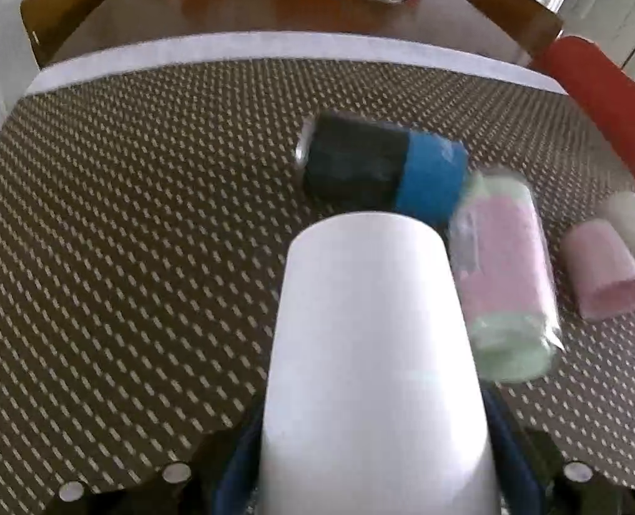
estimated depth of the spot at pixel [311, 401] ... 3.3 inches.
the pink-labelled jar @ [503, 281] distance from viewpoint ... 7.8 inches.
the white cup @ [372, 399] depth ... 3.1 inches.
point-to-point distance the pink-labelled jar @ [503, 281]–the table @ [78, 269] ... 10.9 inches.
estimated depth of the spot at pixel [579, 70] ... 24.1 inches.
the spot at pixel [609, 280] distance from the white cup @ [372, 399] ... 10.2 inches.
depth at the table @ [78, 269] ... 9.3 inches.
